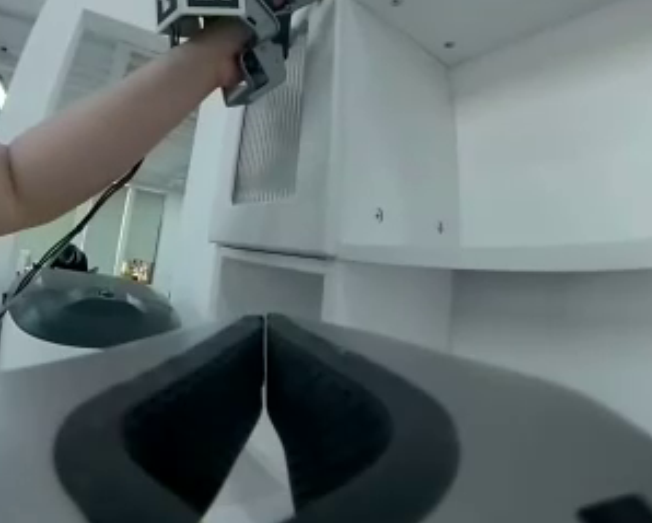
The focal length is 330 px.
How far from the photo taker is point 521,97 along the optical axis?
1.281 ft

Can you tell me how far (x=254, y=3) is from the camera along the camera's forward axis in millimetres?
244

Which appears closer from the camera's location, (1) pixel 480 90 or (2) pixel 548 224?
(2) pixel 548 224

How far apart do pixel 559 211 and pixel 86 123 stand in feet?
1.715

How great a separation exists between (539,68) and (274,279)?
0.520 m

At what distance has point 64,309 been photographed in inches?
26.54

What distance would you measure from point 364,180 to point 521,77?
0.287 meters

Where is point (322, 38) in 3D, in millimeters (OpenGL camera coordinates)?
(4, 257, -328)

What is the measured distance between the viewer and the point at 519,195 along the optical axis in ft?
1.341

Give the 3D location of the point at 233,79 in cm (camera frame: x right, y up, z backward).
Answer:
(-9.3, 18.4, -29.4)

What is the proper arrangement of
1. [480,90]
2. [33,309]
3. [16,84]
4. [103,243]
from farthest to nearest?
[103,243], [16,84], [33,309], [480,90]

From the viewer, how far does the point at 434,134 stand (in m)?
0.432

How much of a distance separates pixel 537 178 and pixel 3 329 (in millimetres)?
1221

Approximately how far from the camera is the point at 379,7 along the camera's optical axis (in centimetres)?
33.6

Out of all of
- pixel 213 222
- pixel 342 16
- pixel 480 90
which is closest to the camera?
pixel 342 16

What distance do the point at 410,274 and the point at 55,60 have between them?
1.762 m

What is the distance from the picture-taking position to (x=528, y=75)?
0.379m

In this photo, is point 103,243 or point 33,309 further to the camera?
point 103,243

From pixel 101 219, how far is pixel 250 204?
20.266 feet

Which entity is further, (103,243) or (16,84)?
(103,243)

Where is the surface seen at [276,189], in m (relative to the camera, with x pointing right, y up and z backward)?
(-0.060, 0.088, -0.403)

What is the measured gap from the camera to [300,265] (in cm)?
37.0

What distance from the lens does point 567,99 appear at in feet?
1.135
